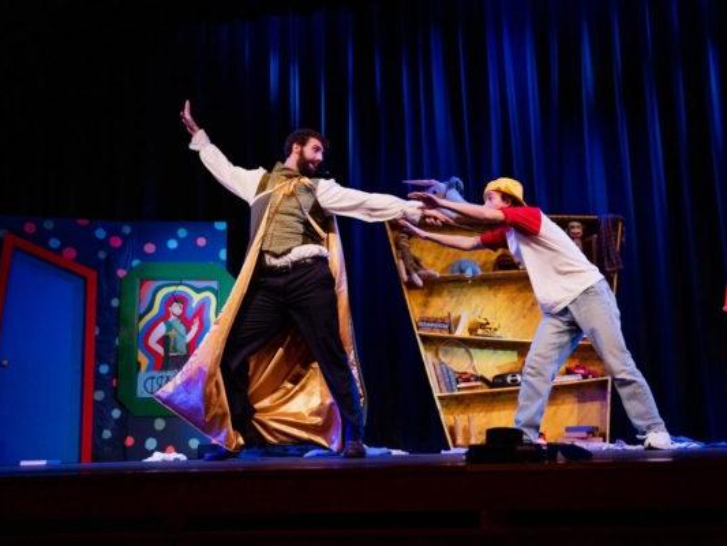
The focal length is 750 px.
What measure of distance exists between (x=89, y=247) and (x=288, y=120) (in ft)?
5.35

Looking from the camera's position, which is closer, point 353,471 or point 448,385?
point 353,471

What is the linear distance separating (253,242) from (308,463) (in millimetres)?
1476

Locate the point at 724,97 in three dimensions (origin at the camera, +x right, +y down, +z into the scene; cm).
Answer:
(232, -112, 473)

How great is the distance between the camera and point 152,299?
15.4 ft

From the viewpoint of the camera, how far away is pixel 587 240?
440cm

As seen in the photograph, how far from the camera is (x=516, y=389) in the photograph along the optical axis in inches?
172

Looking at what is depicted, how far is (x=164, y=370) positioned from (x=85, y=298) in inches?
26.1

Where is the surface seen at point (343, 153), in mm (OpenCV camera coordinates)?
(-141, -828, 5173)

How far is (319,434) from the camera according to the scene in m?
3.76

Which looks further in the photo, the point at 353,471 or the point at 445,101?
the point at 445,101

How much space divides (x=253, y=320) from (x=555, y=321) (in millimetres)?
1404

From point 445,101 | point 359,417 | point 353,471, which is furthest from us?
point 445,101

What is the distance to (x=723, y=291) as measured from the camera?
177 inches

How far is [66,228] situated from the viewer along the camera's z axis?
4676mm

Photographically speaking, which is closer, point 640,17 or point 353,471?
point 353,471

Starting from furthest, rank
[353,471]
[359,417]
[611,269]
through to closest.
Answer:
[611,269], [359,417], [353,471]

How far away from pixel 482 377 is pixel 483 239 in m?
1.02

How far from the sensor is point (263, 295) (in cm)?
353

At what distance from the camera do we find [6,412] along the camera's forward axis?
4357 millimetres

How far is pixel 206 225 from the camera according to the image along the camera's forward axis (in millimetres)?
4802

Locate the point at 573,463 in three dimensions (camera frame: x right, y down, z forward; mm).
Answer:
(519, 470, 1830)

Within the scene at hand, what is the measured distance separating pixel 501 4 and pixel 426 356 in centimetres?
257
